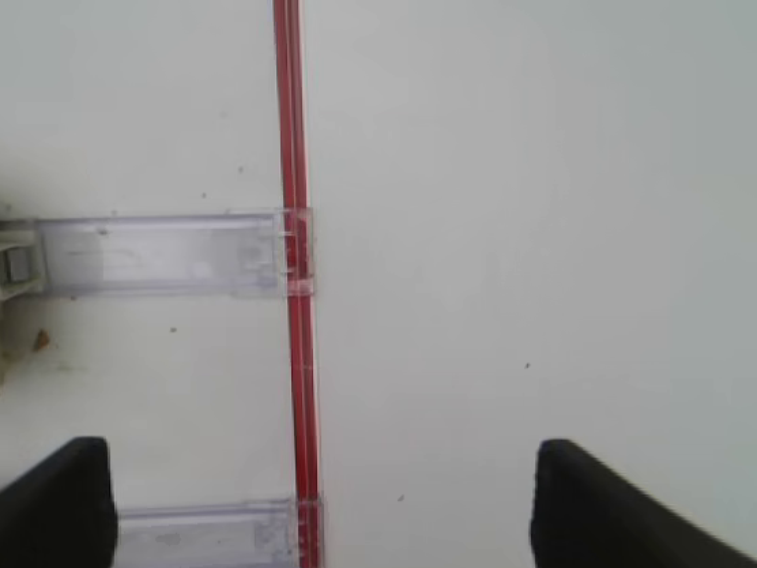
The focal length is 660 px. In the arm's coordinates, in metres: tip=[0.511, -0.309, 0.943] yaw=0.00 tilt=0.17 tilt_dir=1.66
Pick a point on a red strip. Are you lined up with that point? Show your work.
Red strip: at (296, 184)
Going straight down, the gripper lands at: (327, 295)
Gap right in the image ≈ -0.014 m
Gap up in the image ≈ 0.048 m
Image right, in the arm's axes = (cos(yaw), sin(yaw)) = (cos(0.00), sin(0.00)) = (1.000, 0.000)
Image up, in the arm's axes = (-sin(yaw), cos(yaw)) = (0.000, 1.000)
Move = gap right × image right + gap up × image up = -0.014 × (1.000, 0.000) + 0.048 × (0.000, 1.000) = (-0.014, 0.048) m
New position = tip + move = (0.511, -0.309) + (-0.014, 0.048) = (0.497, -0.261) m
Distance to move = √((-0.014)² + 0.048²) = 0.050 m
Lined up (within 0.02 m)? 0.050 ≥ 0.02, so no
